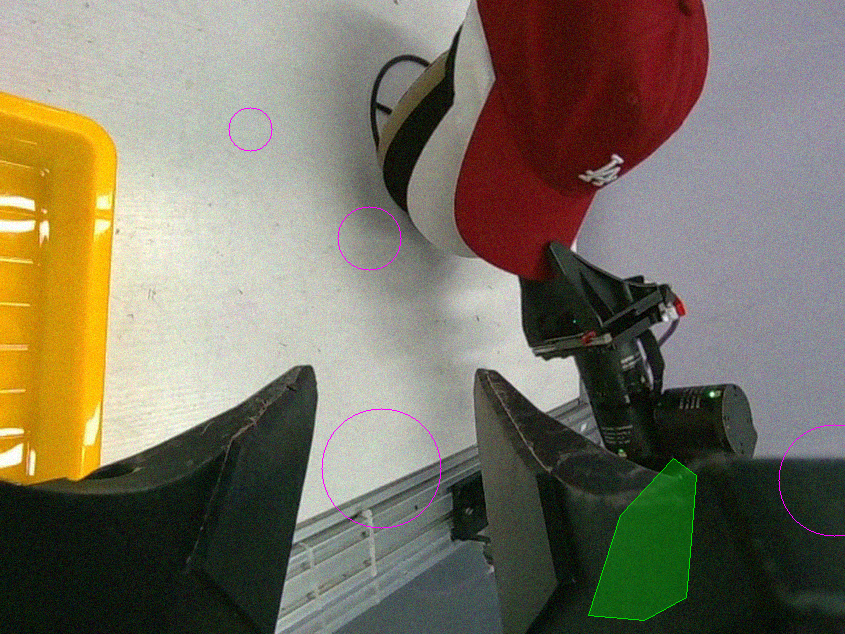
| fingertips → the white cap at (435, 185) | 30.0 cm |
